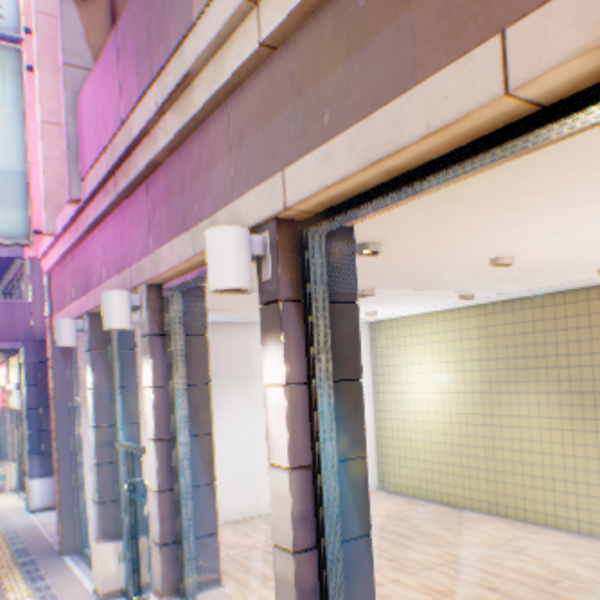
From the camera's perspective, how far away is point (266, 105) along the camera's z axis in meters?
4.06

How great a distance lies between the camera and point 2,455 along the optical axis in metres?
26.0

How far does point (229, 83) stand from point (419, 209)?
1658 mm

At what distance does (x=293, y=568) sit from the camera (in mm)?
3707

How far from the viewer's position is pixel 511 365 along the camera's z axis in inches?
435

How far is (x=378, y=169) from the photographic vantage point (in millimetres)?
3130

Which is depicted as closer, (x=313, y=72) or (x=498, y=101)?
(x=498, y=101)

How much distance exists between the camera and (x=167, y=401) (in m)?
6.34

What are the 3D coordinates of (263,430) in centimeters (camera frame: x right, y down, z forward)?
(-82, 307, 1313)

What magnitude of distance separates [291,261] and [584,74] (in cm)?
222

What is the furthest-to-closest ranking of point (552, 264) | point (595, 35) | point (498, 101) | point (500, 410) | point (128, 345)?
1. point (500, 410)
2. point (128, 345)
3. point (552, 264)
4. point (498, 101)
5. point (595, 35)

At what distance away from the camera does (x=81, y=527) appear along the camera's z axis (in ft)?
35.6

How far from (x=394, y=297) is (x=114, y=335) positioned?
15.2ft

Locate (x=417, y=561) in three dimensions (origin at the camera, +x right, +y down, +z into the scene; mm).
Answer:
(1928, 4285, 8857)

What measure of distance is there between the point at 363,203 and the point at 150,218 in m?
3.38

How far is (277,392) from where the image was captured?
3.93m

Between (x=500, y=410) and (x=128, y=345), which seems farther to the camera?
(x=500, y=410)

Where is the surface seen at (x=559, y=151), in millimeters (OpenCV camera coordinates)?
(1528, -850, 3378)

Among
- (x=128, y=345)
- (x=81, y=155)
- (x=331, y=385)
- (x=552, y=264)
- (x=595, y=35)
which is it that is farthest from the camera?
(x=128, y=345)

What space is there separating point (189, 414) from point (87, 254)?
3.53 meters

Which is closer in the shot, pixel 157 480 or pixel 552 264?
pixel 157 480

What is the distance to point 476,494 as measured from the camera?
11635 millimetres

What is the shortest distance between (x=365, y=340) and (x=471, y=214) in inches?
413
